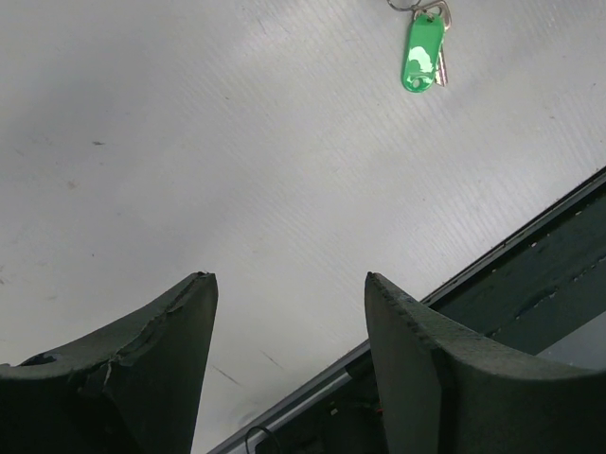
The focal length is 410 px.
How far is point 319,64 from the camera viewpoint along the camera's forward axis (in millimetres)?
266

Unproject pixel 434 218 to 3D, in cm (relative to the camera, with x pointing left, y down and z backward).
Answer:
(-10.4, -0.7, -33.0)

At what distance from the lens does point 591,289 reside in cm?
39.3

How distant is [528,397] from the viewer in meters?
0.047

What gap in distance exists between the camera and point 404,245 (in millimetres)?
338

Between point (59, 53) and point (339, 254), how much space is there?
9.20 inches

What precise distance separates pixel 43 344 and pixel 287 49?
0.297 m

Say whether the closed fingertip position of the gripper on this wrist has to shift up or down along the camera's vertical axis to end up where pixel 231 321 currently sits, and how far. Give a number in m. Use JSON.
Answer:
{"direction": "down", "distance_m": 0.059}

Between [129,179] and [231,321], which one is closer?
[129,179]

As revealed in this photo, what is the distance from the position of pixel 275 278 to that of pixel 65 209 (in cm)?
16.1

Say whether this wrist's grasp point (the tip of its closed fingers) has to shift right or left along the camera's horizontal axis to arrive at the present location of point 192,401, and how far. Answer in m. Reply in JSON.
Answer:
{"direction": "left", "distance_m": 0.027}

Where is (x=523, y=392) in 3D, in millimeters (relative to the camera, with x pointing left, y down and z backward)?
(-26, 19, -48)

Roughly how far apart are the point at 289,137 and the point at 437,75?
0.109 meters

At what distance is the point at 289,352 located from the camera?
36.9 centimetres

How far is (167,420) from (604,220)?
15.84 inches

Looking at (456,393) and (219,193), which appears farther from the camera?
(219,193)

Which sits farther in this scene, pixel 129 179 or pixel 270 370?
pixel 270 370

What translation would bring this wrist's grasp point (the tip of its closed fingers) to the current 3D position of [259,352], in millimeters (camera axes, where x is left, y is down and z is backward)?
(33, 92, -214)

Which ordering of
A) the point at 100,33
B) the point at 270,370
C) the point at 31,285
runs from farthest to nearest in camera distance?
the point at 270,370 → the point at 31,285 → the point at 100,33

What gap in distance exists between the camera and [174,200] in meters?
0.290

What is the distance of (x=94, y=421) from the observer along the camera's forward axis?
0.060 m

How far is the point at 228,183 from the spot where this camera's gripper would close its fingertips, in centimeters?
15.8

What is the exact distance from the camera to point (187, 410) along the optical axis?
0.110 metres

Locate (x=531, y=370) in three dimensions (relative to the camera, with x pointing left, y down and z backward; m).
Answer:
(-0.036, 0.022, -0.064)

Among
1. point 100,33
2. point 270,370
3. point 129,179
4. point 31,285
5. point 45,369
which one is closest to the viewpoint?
point 45,369

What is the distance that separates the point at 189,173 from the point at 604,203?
344 mm

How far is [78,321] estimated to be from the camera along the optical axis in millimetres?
321
